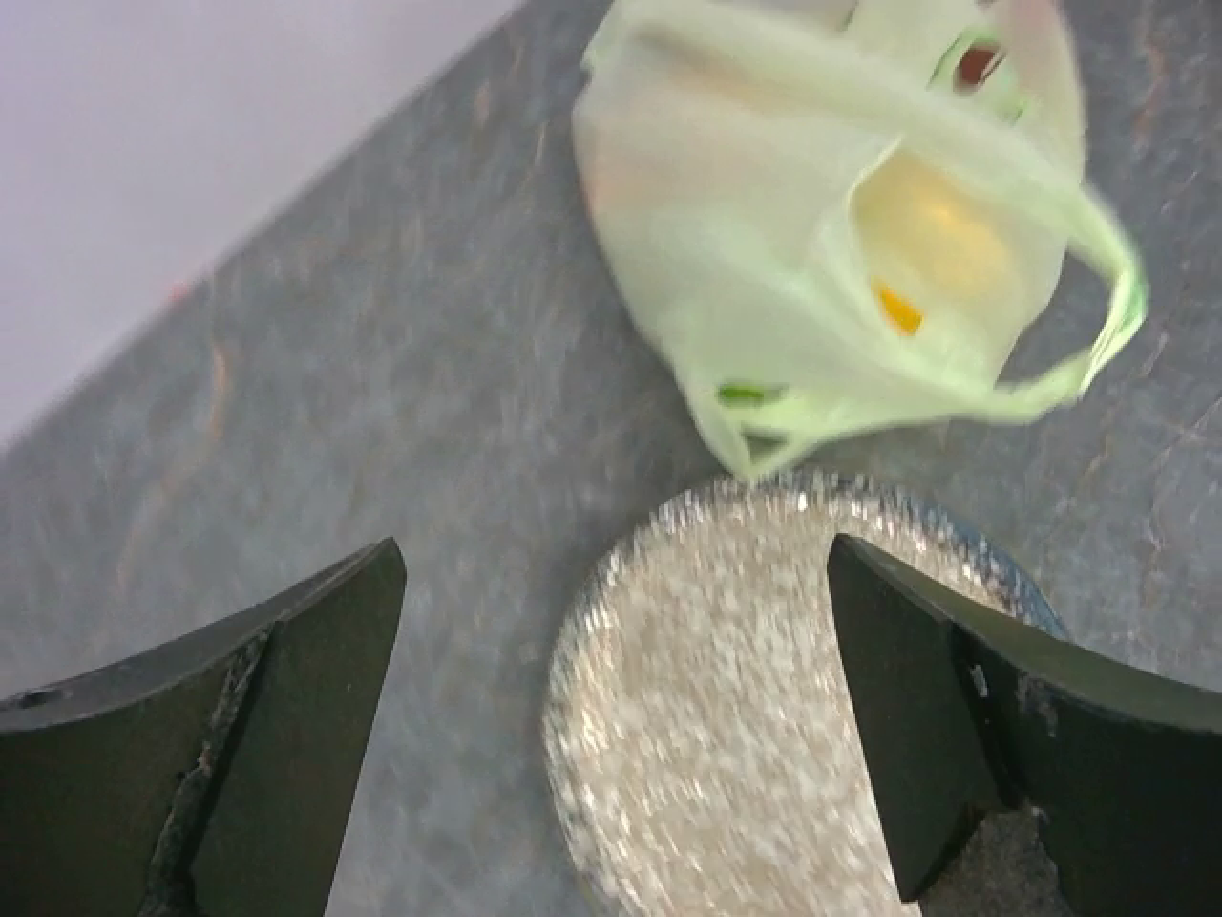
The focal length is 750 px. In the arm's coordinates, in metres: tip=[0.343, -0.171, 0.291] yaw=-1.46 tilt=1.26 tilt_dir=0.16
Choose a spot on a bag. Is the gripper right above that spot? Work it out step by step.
Bag: pixel (837, 201)
Going straight down, the gripper lands at: (703, 681)
Error right in the image ≈ 0.068 m
Error up in the image ≈ 0.154 m
Image right, in the arm's axes = (cos(yaw), sin(yaw)) = (cos(-1.46), sin(-1.46)) = (0.111, -0.994)
Image up, in the arm's axes = (-sin(yaw), cos(yaw)) = (0.994, 0.111)
Move = error right · image right + error up · image up = 0.068 · (0.111, -0.994) + 0.154 · (0.994, 0.111) = (0.161, -0.050) m
Goal = tip + move = (0.343, -0.171) + (0.161, -0.050) = (0.504, -0.221) m
Distance to move = √(0.161² + (-0.050)²) = 0.169 m
Lined up (within 0.02 m)? 0.169 ≥ 0.02, so no
